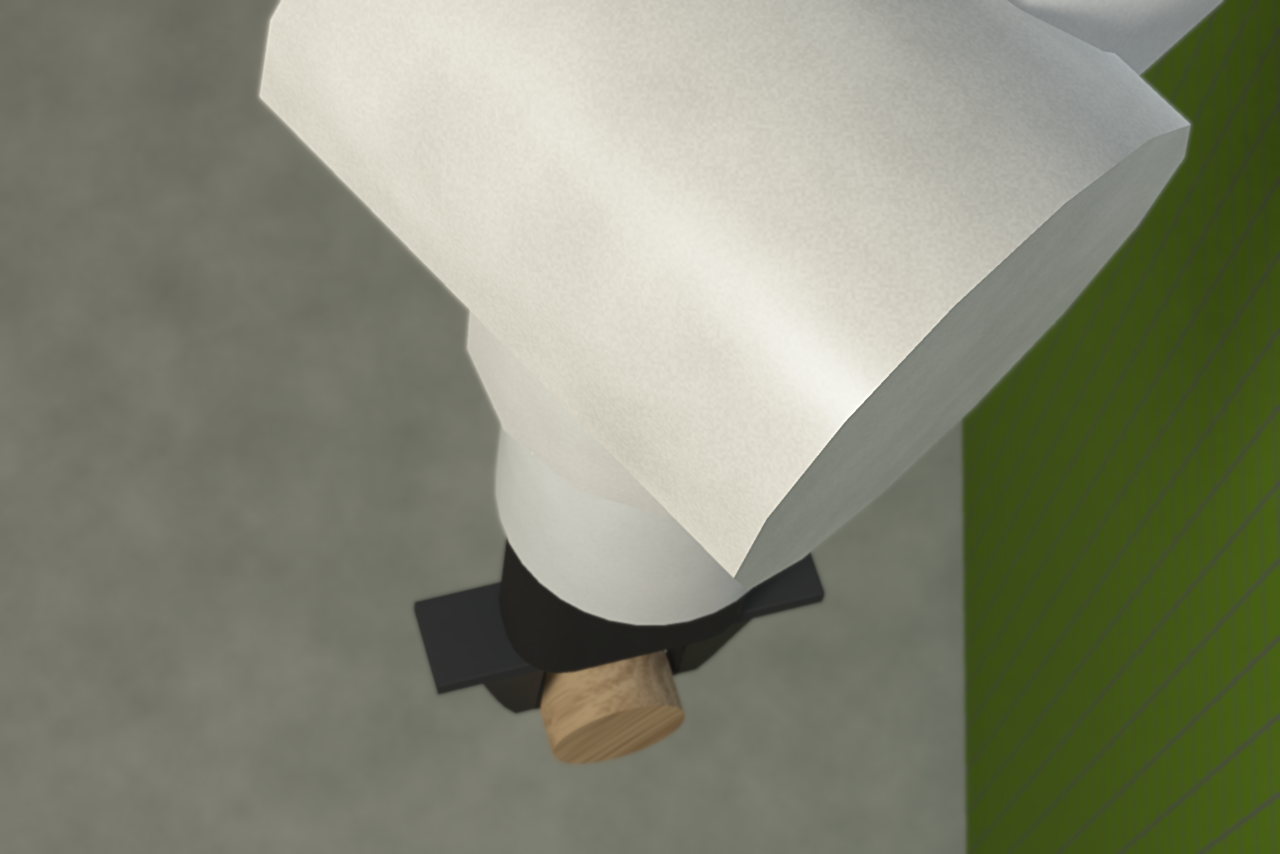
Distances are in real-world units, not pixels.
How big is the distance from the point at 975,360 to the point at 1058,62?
0.061 metres

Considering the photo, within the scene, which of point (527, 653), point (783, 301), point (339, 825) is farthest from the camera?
point (339, 825)

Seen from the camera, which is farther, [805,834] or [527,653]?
[805,834]

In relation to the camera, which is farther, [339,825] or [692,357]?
[339,825]

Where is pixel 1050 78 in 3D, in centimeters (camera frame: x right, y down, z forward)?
(6.4, -5.5, 47.5)

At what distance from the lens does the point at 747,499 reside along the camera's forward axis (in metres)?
0.476

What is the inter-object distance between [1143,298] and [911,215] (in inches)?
32.36

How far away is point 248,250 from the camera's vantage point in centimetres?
191.1

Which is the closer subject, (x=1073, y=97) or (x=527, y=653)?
(x=1073, y=97)

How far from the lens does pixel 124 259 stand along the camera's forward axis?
1.908 m

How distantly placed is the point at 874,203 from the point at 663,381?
4.5 centimetres

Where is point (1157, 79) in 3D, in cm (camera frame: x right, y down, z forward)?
(21.2, -14.2, 124.4)

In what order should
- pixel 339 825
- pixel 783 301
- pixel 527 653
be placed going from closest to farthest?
pixel 783 301
pixel 527 653
pixel 339 825

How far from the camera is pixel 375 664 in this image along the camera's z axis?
72.36 inches

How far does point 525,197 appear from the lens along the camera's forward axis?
0.480 m

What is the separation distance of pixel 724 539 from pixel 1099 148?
0.284ft

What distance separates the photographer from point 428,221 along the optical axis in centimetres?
49.9

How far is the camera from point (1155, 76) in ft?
4.096

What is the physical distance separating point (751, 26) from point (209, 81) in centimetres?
151.3

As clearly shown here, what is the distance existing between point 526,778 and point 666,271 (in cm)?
137.3

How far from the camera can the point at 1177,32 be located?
511mm

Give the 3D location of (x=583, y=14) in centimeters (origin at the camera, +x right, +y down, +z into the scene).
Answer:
(-0.9, -6.4, 47.1)

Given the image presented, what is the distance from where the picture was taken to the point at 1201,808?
43.96 inches
